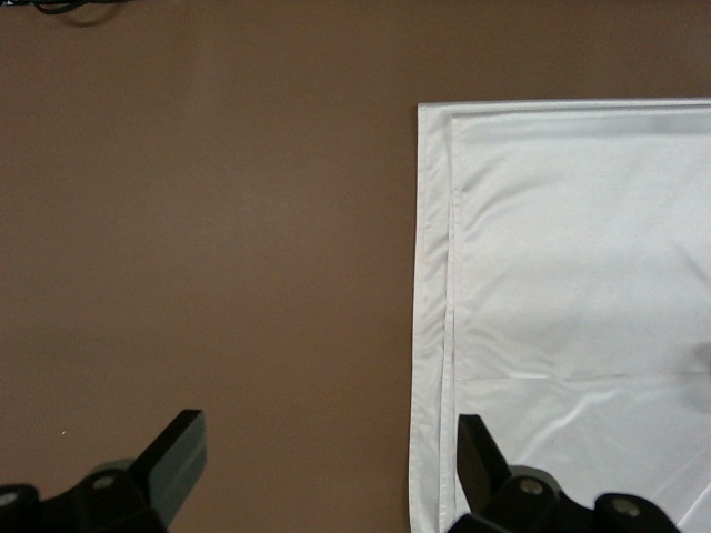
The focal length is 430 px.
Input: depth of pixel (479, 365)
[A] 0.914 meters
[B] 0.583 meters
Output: B
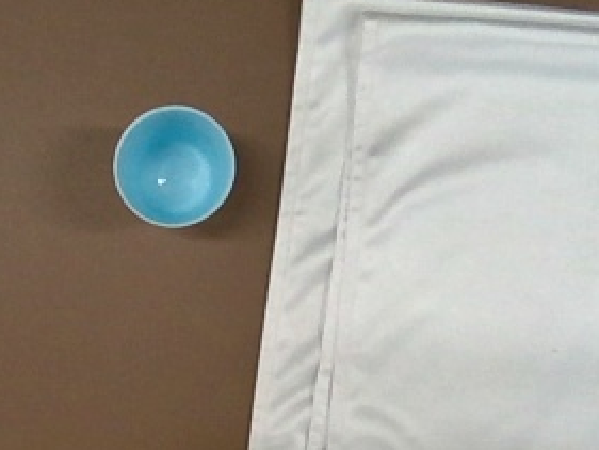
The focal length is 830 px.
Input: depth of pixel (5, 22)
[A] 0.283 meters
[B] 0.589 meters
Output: B
